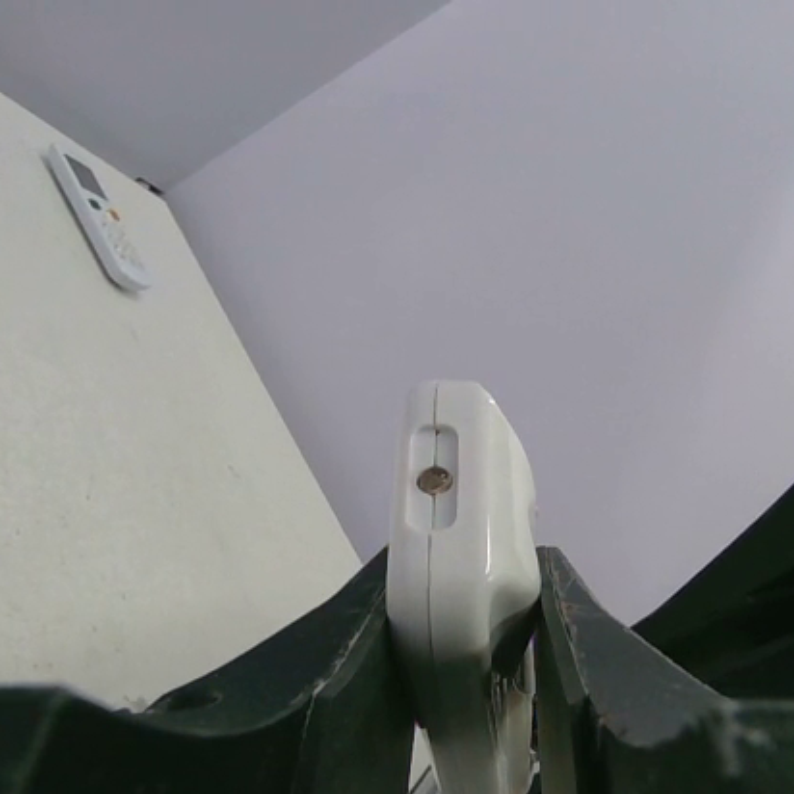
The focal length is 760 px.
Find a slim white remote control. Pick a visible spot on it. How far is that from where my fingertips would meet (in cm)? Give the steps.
Where the fingertips would meet: pixel (477, 558), depth ≈ 14.9 cm
Slim white remote control: pixel (93, 211), depth ≈ 65.2 cm
Ahead = object depth − fingertip depth = 65.2 − 14.9 = 50.3 cm
Right of the fingertips ≈ -35.1 cm
Down from the fingertips ≈ -24.3 cm
Total distance = √(ahead² + right² + down²) = √(50.3² + (-35.1)² + (-24.3)²) = 66.0 cm
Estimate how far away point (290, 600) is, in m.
0.637
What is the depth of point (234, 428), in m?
0.722
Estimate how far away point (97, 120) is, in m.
0.779
